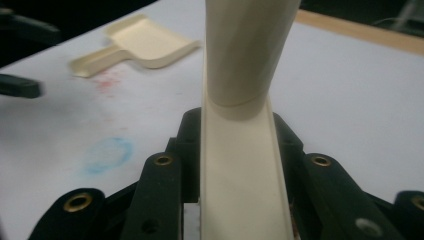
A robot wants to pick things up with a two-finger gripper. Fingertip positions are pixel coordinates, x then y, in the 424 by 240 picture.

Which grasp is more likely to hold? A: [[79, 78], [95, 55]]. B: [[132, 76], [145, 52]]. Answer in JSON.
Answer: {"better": "B", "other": "slips"}

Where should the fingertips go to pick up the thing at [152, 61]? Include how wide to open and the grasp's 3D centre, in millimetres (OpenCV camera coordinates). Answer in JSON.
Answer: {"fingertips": [[121, 67], [146, 54]], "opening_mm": 48, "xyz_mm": [-124, -95, 348]}

